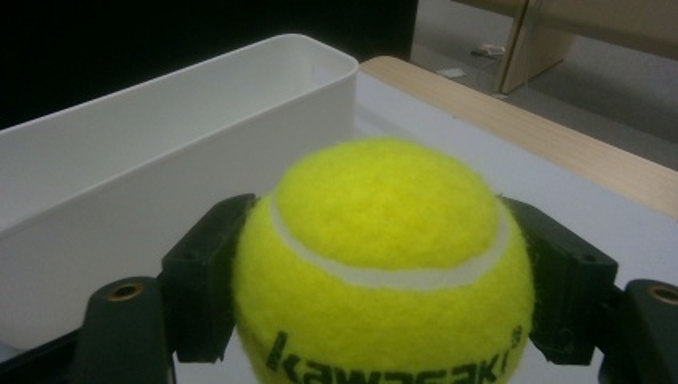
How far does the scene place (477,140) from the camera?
13.33 inches

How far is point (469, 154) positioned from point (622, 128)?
1596 mm

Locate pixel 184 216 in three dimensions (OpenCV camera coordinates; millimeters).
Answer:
(-97, 15, 219)

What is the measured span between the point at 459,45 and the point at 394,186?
2316 mm

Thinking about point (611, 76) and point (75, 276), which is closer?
point (75, 276)

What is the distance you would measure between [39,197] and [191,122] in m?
0.114

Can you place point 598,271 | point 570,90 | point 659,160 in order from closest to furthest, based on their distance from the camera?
point 598,271 → point 659,160 → point 570,90

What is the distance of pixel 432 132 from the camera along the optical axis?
1.153 feet

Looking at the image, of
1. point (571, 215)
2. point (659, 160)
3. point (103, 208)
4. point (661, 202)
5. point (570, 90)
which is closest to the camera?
point (103, 208)

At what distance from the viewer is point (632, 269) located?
9.03 inches

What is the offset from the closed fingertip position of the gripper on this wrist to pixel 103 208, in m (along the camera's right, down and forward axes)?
(-0.132, 0.000, 0.068)

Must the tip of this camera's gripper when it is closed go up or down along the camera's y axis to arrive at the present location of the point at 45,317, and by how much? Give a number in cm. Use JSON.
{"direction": "down", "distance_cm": 6.2}

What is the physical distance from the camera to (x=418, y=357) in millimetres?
47

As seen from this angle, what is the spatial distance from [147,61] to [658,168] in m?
1.095

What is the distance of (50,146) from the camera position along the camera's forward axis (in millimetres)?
227

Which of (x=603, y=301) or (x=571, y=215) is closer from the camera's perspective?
(x=603, y=301)

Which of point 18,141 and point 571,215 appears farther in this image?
point 571,215

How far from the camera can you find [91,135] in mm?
239

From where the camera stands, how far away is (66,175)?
240 mm

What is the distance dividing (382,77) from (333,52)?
222 millimetres

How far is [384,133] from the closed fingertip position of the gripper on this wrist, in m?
0.250

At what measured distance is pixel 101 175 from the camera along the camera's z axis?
255 mm

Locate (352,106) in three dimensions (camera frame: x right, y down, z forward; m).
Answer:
(0.011, -0.066, 0.266)

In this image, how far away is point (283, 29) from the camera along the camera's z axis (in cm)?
118.1

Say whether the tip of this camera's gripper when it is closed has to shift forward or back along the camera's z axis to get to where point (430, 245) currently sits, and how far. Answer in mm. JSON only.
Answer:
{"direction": "back", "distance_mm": 63}

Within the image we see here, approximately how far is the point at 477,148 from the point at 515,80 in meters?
1.573

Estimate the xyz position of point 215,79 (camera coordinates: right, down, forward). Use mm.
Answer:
(-98, -91, 277)
